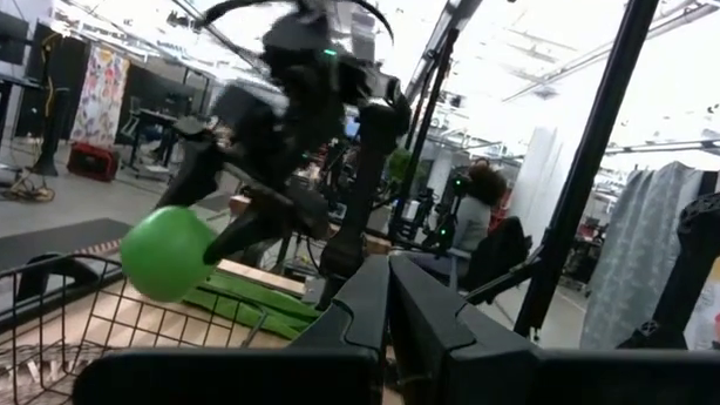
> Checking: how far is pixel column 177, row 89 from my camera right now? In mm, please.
Close to 5166 millimeters.
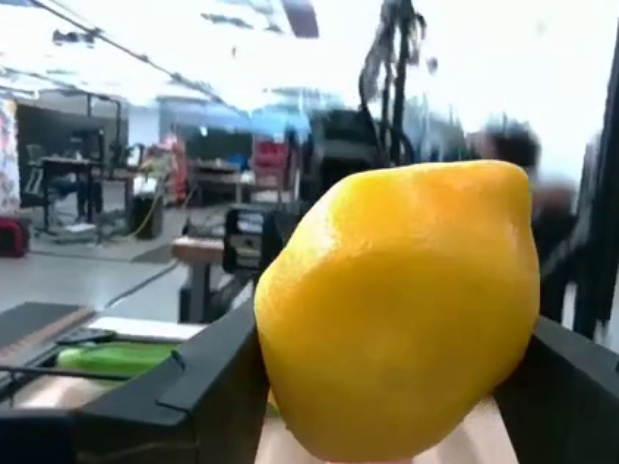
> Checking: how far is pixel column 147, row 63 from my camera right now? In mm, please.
Close to 5302 millimeters.
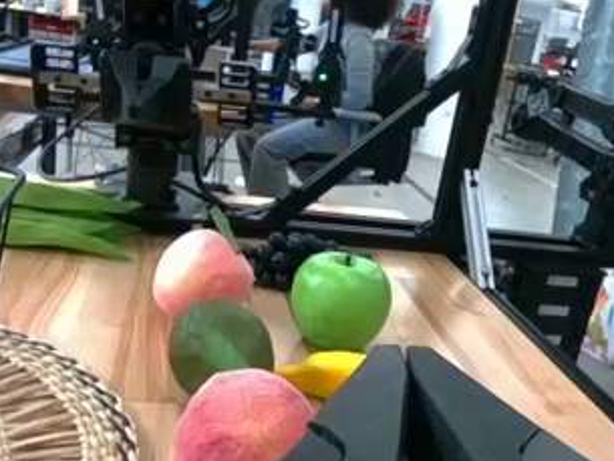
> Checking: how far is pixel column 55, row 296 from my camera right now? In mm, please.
Close to 564 millimeters.
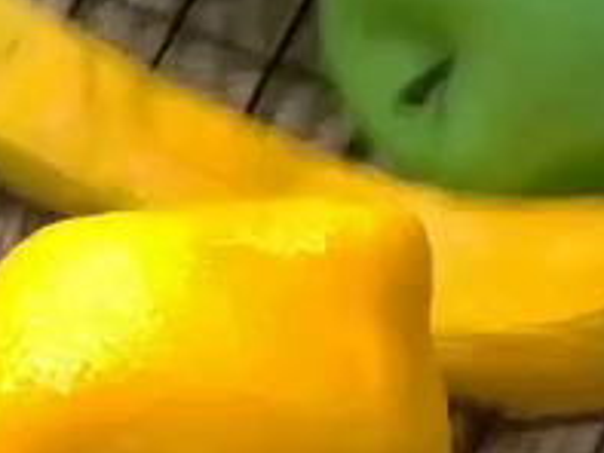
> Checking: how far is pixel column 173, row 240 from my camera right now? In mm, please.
Close to 79 millimeters.
